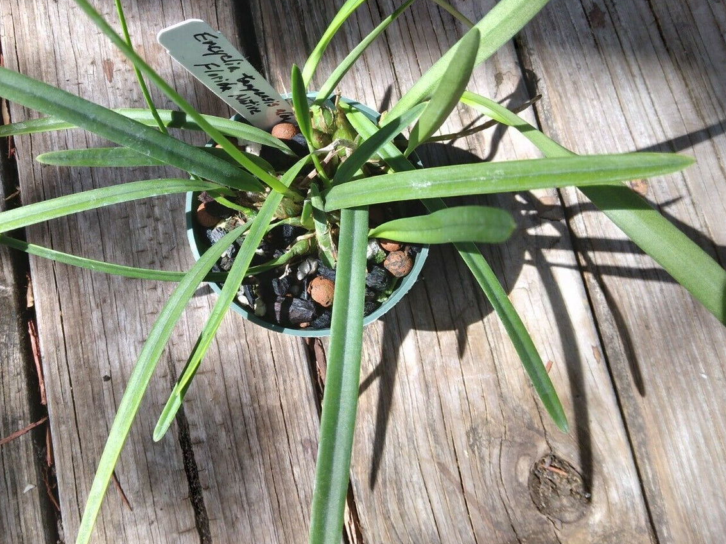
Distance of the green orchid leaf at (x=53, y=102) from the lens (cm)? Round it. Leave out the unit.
25
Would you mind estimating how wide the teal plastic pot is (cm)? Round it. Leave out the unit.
11
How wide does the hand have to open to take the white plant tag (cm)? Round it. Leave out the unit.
2
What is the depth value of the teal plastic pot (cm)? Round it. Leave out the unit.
34
